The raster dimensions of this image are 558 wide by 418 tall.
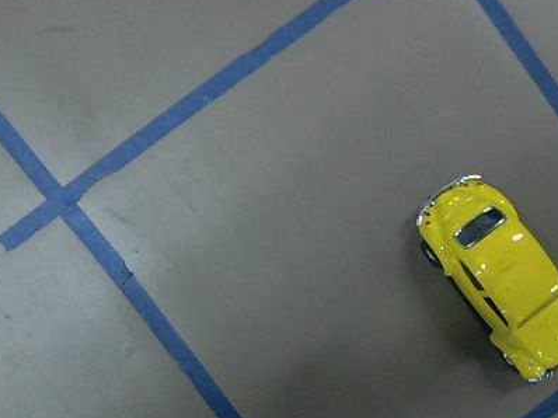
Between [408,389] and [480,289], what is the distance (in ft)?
0.233

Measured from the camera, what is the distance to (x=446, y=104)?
1.124 feet

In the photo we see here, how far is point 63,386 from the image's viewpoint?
0.336 metres

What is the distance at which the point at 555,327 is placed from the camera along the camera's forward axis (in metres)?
0.311

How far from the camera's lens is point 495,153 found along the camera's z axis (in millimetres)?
343

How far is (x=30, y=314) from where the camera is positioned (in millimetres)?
336

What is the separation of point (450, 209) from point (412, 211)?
0.026 meters

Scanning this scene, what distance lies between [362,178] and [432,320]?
0.277 feet

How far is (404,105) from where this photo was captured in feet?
1.122

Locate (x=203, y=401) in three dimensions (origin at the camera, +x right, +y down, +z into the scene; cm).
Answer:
(-3.9, 10.1, 33.7)

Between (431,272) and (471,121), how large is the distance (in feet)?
0.272

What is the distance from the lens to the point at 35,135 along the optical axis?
0.337 m

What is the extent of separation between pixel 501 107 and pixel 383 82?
0.064 metres

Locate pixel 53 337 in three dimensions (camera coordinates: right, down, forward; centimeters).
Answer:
(-11.6, 6.6, 33.6)

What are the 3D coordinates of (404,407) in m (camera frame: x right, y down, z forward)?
(0.067, 0.106, 0.340)

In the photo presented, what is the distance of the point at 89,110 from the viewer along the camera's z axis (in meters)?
0.338

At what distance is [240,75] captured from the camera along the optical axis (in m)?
0.340

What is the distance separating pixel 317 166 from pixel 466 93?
0.286 ft
